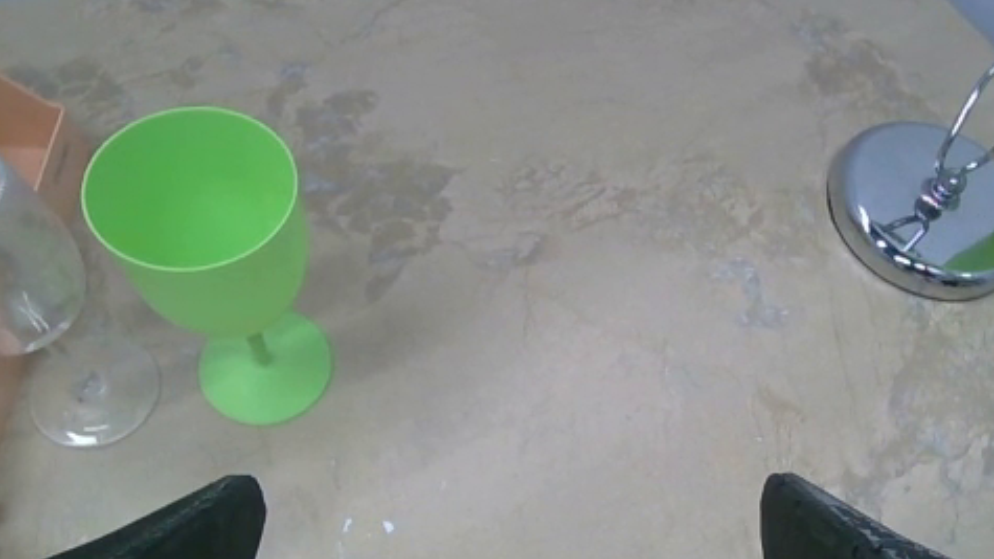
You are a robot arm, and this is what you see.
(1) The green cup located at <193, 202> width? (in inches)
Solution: about 2.9in
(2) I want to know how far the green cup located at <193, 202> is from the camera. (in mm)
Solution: about 374mm
